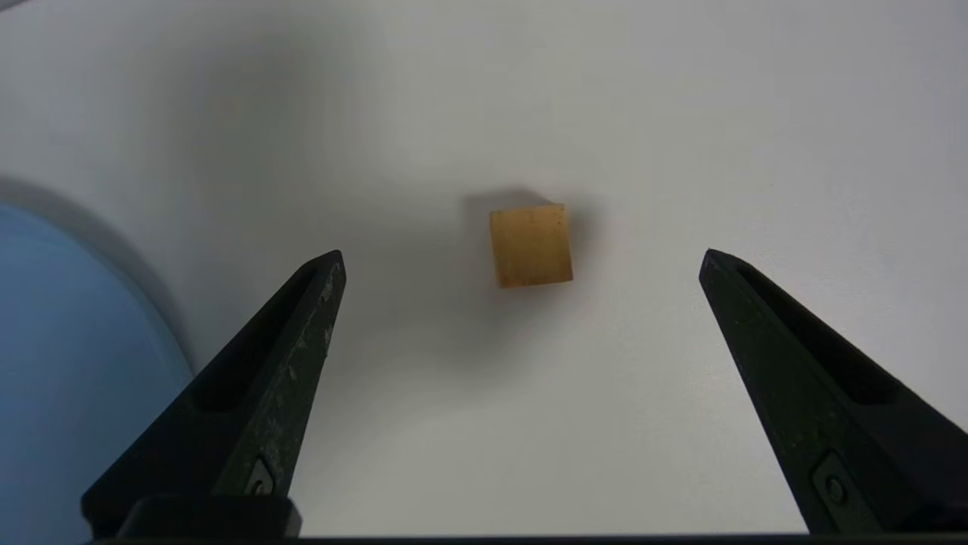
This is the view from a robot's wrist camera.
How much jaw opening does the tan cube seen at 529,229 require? 2.5 cm.
